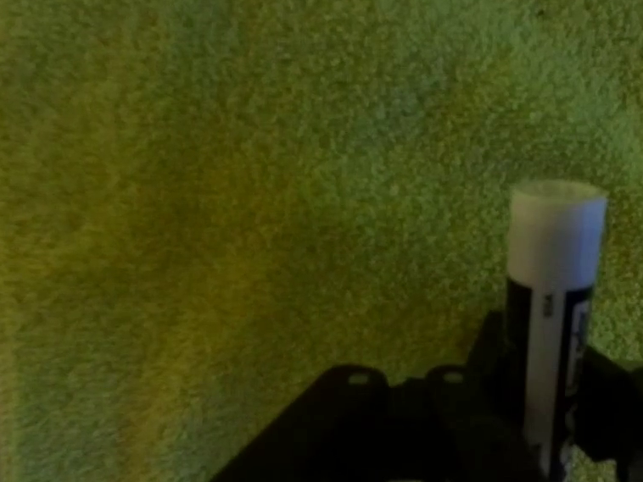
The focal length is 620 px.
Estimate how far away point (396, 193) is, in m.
0.158
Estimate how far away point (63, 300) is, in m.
0.161
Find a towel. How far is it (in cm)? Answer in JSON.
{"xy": [264, 122], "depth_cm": 15.2}
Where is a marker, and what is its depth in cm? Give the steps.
Position in the image: (558, 207)
Edges: (504, 325), (585, 336)
Apparent span = sqrt((585 - 504)**2 + (336 - 325)**2) = 82 px
True span ~ 1.8 cm
Depth = focal length * true span / apparent span = 620 * 1.8 / 82 = 13.6 cm
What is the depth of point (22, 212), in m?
0.155
